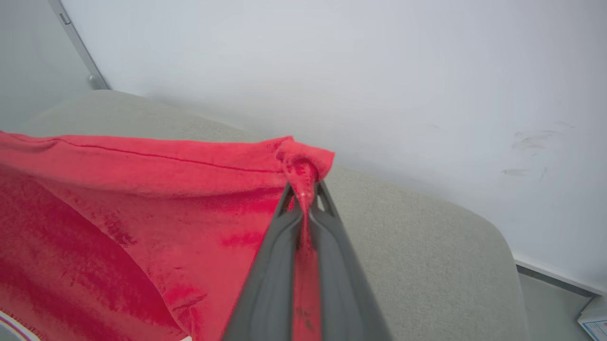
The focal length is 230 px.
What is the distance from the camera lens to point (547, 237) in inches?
23.75

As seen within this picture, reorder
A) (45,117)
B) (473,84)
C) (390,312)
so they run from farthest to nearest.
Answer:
(45,117) > (473,84) > (390,312)

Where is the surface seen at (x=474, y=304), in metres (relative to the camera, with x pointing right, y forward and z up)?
(0.256, 0.330, -0.201)

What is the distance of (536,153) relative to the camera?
470 mm

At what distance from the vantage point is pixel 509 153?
49.2 cm

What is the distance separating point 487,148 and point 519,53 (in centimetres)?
20.5

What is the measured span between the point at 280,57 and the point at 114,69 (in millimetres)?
699

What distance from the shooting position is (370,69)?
1.587 ft

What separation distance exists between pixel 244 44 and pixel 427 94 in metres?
0.43

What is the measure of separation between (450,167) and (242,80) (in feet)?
1.91

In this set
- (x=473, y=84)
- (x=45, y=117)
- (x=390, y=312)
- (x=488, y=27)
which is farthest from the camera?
(x=45, y=117)

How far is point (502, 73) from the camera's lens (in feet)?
1.31

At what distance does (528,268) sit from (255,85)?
95.2 centimetres

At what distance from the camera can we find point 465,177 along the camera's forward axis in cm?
57.4

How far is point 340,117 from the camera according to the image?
1.934 feet

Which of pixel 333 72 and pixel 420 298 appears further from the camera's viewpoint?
pixel 333 72

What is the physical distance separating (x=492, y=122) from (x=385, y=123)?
0.695ft

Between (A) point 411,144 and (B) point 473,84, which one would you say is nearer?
(B) point 473,84

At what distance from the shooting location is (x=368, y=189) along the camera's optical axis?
45.2 centimetres

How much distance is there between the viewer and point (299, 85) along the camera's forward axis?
56.8 centimetres

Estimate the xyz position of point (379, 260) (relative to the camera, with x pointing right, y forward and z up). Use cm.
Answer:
(12.0, 35.5, -14.1)

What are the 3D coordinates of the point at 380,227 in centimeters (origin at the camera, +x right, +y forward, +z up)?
(13.4, 39.3, -10.0)
